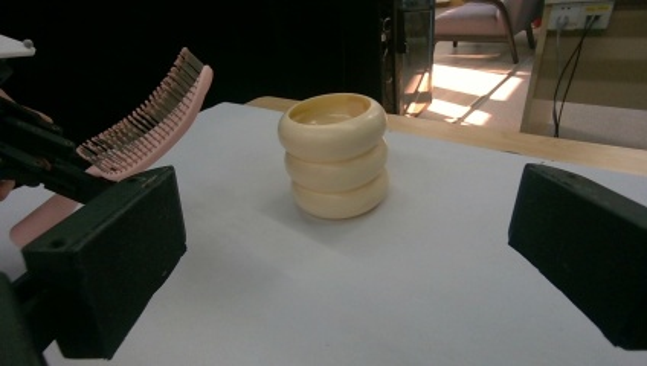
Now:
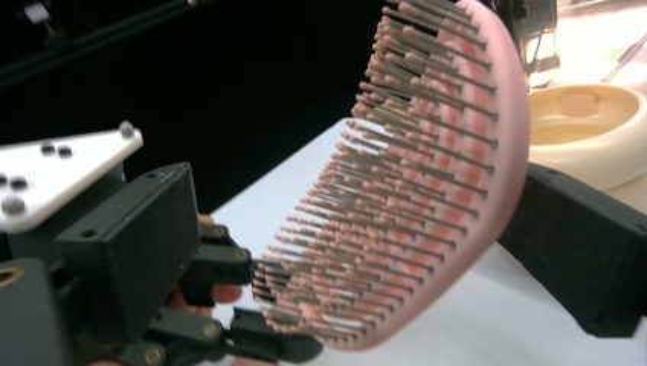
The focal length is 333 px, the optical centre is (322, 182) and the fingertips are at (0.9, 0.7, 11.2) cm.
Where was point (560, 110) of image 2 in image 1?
[347, 111]
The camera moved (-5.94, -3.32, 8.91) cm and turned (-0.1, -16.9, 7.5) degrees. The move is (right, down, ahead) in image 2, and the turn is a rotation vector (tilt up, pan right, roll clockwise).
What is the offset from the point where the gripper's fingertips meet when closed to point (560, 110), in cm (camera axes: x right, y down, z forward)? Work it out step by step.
Same point in image 1: (347, 111)
Lens distortion: small
Corrected for the turn = (347, 111) rotated by (0.1, 16.9, -7.5) degrees = (440, 96)
Disparity in x = 440 - 560 = -120 px
Pixels from centre = 440 - 322 = 118 px
Depth = (focal length × move right - pixels from centre × move ahead) / disparity = (333 × (-5.94) - 118 × 8.91) / (-120) = (-1978.02 - 1051.38) / (-120) = -3029.4 / (-120) = 25.2 cm
Right of the camera ≈ 18.2 cm
Down from the camera ≈ -5.5 cm
Offset = (right, down, depth) - fingertips = (18.2, -5.5, 25.2) - (0.9, 0.7, 11.2) = (17.3, -6.2, 14.0) cm
Between the fingers? no
